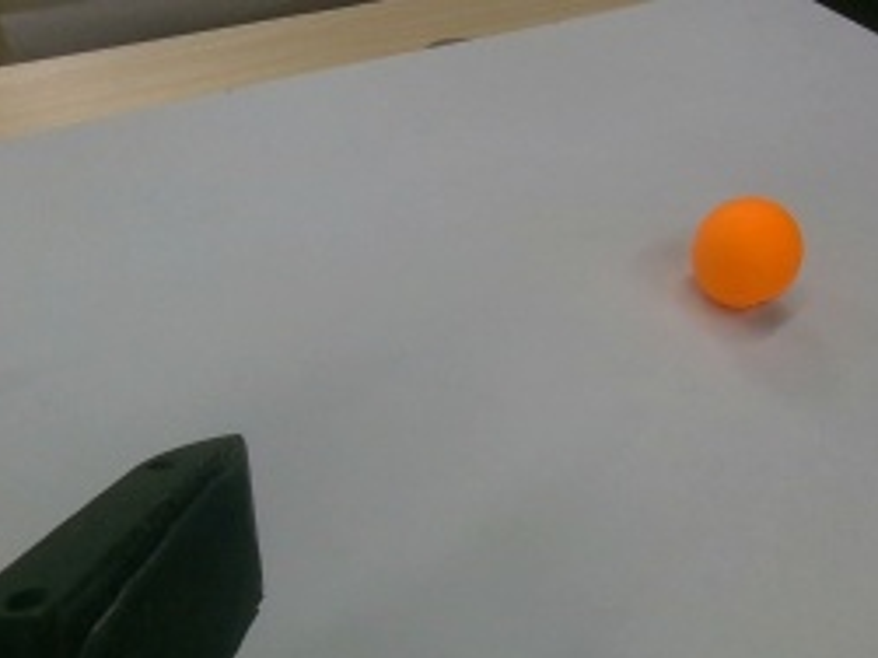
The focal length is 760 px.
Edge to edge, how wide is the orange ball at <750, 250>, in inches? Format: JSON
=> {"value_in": 1.5}
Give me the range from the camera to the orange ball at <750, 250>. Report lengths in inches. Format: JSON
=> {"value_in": 10.5}
